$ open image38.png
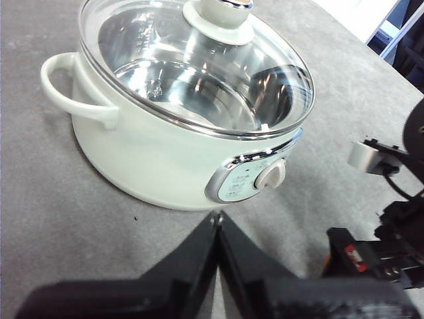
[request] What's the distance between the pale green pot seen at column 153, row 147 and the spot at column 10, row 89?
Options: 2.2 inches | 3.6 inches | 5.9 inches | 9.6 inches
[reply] 9.6 inches
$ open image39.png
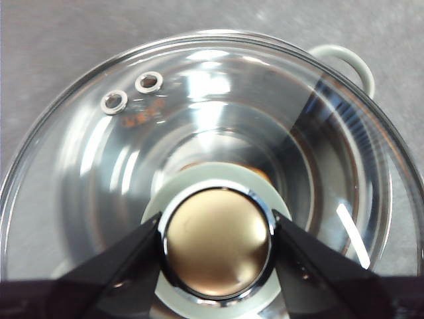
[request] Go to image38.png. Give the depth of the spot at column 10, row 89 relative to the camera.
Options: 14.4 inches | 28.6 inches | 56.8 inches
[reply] 14.4 inches
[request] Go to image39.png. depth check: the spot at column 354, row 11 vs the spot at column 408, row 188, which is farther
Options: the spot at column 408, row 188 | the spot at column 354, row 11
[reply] the spot at column 354, row 11
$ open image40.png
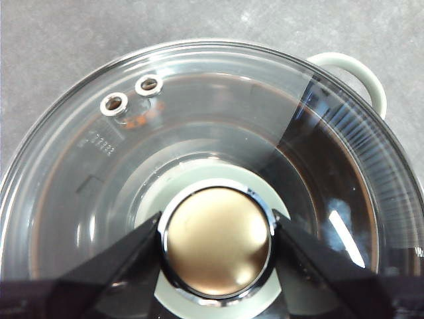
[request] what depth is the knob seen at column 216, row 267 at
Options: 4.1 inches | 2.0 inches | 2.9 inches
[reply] 4.1 inches
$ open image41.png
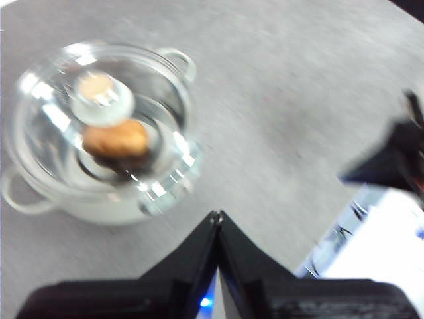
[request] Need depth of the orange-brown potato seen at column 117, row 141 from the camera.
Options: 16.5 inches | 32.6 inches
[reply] 16.5 inches
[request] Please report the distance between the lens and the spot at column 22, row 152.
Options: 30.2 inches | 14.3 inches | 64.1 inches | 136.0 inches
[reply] 14.3 inches
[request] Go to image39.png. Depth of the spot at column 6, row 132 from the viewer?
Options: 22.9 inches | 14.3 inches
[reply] 14.3 inches
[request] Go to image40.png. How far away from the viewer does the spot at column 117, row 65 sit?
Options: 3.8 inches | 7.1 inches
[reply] 7.1 inches
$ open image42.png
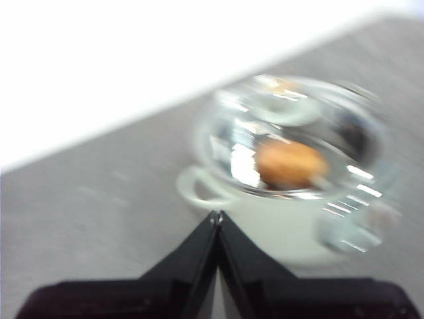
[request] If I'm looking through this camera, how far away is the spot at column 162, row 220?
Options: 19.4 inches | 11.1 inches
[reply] 19.4 inches
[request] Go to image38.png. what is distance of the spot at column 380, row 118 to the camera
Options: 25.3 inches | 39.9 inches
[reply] 25.3 inches
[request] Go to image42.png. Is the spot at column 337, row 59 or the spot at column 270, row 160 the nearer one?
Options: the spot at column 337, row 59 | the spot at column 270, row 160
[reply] the spot at column 270, row 160
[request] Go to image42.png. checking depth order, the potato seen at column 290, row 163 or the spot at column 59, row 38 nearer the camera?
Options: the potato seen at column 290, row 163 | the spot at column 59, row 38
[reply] the potato seen at column 290, row 163
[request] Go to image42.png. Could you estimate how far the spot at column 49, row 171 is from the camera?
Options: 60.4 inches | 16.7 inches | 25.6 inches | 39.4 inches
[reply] 25.6 inches
